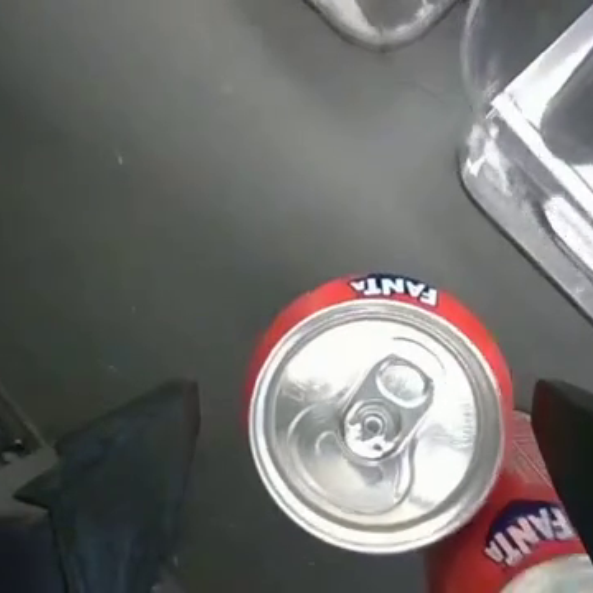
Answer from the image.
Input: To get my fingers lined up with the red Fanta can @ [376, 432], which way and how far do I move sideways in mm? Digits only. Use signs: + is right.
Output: 2
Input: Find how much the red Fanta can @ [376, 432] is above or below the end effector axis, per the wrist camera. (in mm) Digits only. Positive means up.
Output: -12
